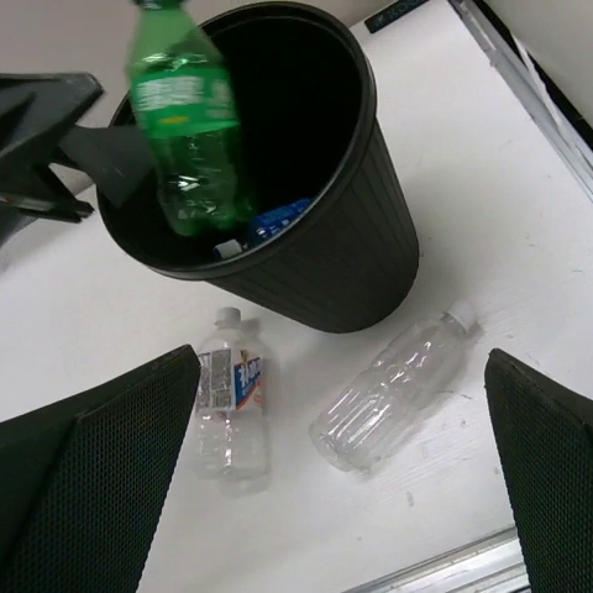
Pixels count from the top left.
In this image, the green bottle sits on the gripper's left.
For alignment with the bin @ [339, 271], the direction of travel is left.
Counting only the direction the gripper points, the green bottle is ahead of the jaw tips by 19.0 centimetres.
